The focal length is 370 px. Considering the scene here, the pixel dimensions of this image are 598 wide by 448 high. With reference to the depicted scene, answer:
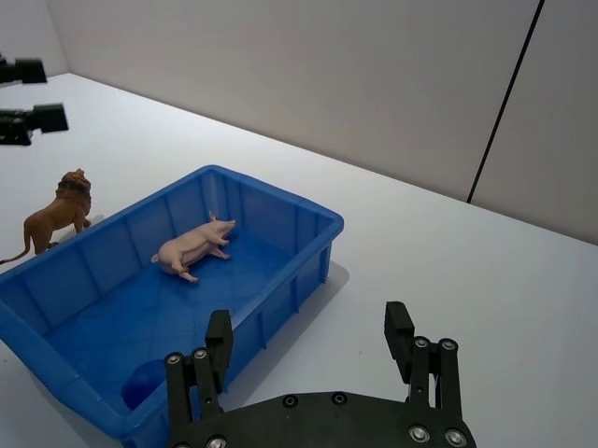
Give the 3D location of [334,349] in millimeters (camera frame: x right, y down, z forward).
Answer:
(31, 106, 312)

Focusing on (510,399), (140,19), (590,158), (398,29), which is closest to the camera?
(510,399)

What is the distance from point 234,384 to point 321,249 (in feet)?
0.420

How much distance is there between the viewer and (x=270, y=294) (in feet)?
0.882

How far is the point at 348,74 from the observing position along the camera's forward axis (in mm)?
505

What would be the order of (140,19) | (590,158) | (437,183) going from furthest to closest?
(140,19) → (437,183) → (590,158)

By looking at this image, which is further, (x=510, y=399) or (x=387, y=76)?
(x=387, y=76)

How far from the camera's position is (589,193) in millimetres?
410

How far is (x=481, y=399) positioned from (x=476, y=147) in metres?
0.300

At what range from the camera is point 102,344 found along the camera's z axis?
309mm

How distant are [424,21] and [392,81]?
0.077 meters

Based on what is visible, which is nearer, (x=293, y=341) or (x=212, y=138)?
(x=293, y=341)

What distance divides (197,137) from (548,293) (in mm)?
537

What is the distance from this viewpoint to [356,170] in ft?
1.784

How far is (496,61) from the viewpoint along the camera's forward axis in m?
0.399

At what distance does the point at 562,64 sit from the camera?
0.369 metres

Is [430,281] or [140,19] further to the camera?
[140,19]

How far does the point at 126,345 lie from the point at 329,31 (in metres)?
0.447

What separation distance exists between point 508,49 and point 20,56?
919 millimetres

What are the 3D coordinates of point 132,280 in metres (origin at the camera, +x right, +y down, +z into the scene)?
(-0.164, 0.056, 0.363)

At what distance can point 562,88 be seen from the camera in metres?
0.378

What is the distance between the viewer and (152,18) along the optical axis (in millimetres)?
645

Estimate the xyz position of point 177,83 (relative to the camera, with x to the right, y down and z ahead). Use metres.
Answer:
(-0.228, -0.268, 0.696)
